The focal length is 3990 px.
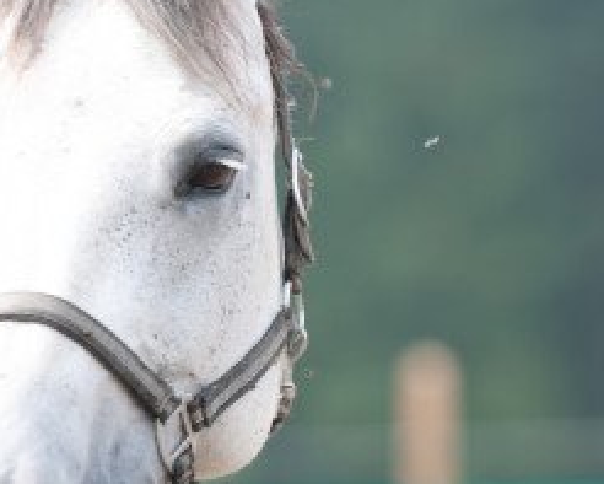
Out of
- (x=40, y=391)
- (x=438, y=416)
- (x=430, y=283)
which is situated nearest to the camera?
(x=40, y=391)

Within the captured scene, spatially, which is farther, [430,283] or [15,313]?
[430,283]

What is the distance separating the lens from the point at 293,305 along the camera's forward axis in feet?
16.0

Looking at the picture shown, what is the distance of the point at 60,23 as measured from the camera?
14.8 ft

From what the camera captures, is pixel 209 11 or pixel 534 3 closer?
pixel 209 11

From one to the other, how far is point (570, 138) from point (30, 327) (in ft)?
130

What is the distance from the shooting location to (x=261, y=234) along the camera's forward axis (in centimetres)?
464

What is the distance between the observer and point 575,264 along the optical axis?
1664 inches

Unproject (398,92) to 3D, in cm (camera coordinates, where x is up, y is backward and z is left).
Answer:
(160, -4256, -103)

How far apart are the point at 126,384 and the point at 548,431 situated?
35120 mm

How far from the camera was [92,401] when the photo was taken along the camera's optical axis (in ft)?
13.6

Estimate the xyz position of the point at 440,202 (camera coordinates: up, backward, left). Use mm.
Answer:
(409, -41579, -1444)

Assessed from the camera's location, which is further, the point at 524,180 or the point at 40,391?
the point at 524,180

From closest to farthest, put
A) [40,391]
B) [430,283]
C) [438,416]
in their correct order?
[40,391]
[438,416]
[430,283]

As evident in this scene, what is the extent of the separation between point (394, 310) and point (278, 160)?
34.8 meters

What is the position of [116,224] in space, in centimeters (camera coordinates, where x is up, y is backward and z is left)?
(2, -427, 20)

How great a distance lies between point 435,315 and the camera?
4030 cm

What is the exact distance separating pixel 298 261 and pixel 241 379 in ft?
1.50

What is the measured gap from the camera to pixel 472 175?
4198 centimetres

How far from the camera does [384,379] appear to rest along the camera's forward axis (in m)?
37.3

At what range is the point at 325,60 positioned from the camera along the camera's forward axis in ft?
136

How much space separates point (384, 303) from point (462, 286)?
4.34 feet

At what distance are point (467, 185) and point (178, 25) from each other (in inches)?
1473
